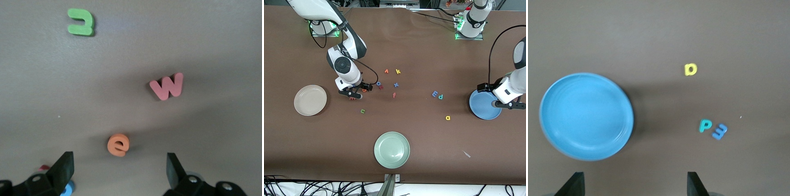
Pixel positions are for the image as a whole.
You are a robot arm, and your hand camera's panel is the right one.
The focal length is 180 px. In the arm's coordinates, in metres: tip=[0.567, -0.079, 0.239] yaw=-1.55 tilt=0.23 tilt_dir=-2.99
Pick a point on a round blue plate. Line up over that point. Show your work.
Round blue plate: pixel (586, 116)
Going straight down, the gripper lands at: (638, 104)
Offset right in the picture: about -0.117 m
Offset up in the picture: about -0.022 m
Picture right, in the arm's axes = (cos(yaw), sin(yaw)) = (cos(-1.55), sin(-1.55)) = (0.021, -1.000)
Picture up, in the arm's axes = (-sin(yaw), cos(yaw)) = (1.000, 0.021)
Move = offset right * picture right + offset up * picture up = -0.117 * (0.021, -1.000) + (-0.022) * (1.000, 0.021) = (-0.024, 0.117) m
Goal = tip + move = (0.567, -0.079) + (-0.024, 0.117) = (0.543, 0.038) m
Length of the move = sqrt((-0.024)^2 + 0.117^2) = 0.119 m
Lined up already (within 0.02 m)? 0.119 >= 0.02, so no
